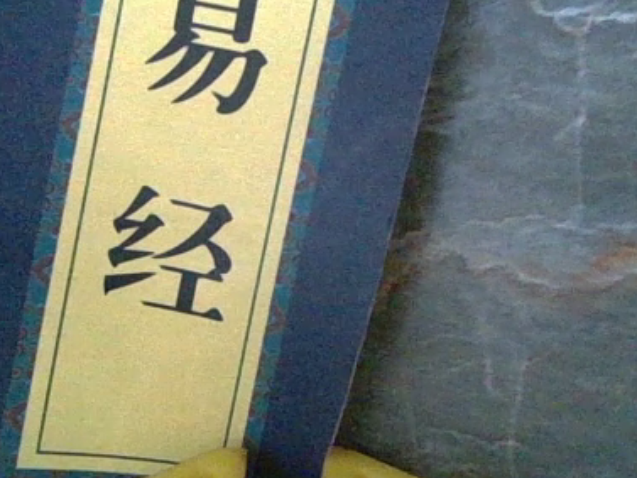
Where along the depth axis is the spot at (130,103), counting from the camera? I'd say 8.9 centimeters.
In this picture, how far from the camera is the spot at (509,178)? About 8.4 centimeters.
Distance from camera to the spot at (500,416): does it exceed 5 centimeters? yes
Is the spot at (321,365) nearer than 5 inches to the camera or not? yes
